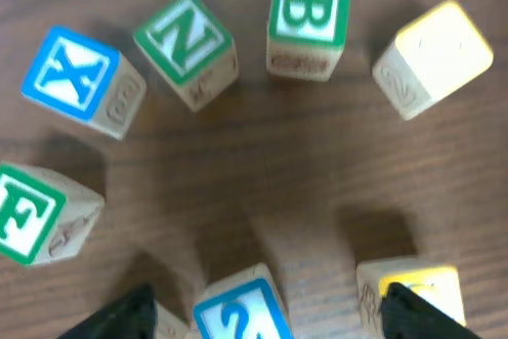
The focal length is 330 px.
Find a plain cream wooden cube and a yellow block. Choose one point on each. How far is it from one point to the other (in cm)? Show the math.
Plain cream wooden cube: at (437, 55), depth: about 12.8 cm
Yellow block: at (432, 282), depth: about 12.0 cm
Gap in the image plane: about 8.6 cm
Depth gap = 12.8 - 12.0 = 0.8 cm
Distance = sqrt(gap in the image plane^2 + depth gap^2) = sqrt(8.6^2 + 0.8^2) = 8.6 cm
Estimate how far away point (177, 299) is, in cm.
14.9
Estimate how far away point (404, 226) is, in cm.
15.2
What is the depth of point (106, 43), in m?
0.16
